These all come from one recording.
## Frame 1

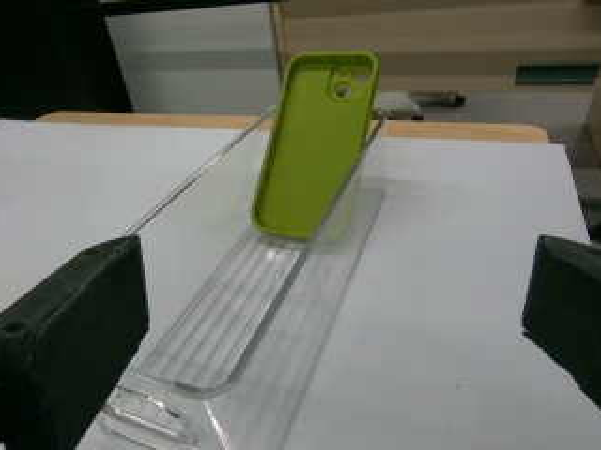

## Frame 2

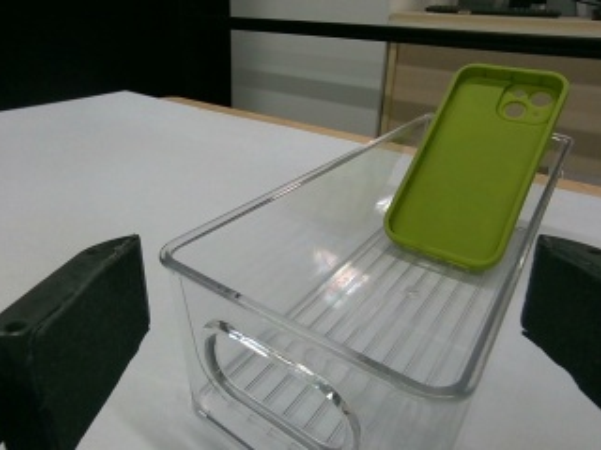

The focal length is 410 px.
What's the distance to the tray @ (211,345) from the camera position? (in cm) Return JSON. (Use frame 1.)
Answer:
{"value_cm": 23.3}
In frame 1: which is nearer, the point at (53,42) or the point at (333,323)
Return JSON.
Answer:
{"value": "point at (333,323)"}
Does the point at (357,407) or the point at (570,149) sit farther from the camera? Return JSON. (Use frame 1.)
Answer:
{"value": "point at (570,149)"}
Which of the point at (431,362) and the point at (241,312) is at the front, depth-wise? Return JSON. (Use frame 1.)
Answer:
{"value": "point at (431,362)"}
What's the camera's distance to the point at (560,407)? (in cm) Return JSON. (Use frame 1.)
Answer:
{"value_cm": 18.2}
